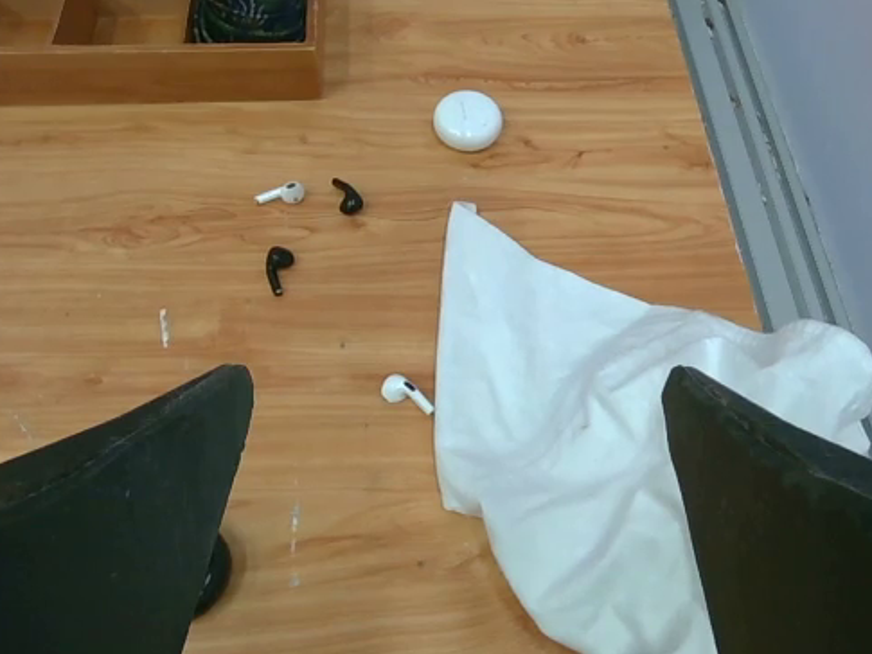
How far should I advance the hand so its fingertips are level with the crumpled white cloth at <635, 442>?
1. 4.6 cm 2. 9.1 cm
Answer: 2
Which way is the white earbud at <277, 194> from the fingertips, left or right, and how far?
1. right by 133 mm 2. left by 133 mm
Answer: 2
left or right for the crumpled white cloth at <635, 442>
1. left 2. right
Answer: 2
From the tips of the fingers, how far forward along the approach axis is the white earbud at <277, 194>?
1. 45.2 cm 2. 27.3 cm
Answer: 2
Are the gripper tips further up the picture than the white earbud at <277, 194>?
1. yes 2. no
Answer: 2
